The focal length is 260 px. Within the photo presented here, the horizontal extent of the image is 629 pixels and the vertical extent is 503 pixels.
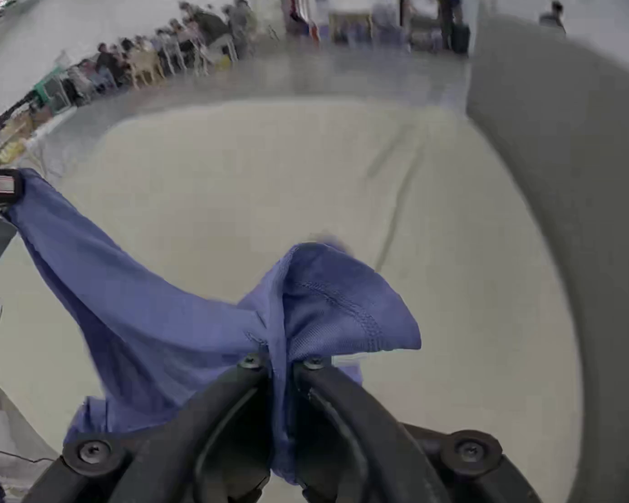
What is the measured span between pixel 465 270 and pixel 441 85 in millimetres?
3420

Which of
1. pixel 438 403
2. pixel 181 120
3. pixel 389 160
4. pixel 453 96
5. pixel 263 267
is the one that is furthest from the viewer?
pixel 453 96

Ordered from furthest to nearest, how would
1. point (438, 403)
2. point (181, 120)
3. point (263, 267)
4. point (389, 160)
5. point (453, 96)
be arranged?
point (453, 96) > point (181, 120) > point (389, 160) > point (263, 267) > point (438, 403)

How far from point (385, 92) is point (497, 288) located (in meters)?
2.699

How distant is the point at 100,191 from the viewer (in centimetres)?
73.0

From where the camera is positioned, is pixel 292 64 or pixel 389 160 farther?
pixel 292 64

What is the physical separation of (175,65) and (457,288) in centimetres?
591.7

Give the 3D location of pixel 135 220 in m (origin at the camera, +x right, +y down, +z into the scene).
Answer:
(-0.513, -0.085, 0.620)

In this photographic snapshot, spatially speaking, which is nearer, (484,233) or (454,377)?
(454,377)

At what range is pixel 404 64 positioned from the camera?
3.324m

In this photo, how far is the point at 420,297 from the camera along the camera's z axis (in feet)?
1.553

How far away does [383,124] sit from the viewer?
86.9cm

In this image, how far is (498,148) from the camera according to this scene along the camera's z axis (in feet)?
2.444

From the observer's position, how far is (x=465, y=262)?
1.684 feet

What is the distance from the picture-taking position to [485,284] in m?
0.479

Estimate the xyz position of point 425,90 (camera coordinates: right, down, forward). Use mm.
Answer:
(1398, -1883, 2540)

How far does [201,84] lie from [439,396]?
4.289 meters

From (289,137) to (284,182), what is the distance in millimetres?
248

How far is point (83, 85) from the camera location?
364.7 centimetres

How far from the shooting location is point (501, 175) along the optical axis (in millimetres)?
687

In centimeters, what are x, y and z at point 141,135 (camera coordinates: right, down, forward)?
(-83.9, -57.3, 98.7)

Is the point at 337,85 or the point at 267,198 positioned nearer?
the point at 267,198

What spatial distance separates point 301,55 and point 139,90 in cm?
329.5
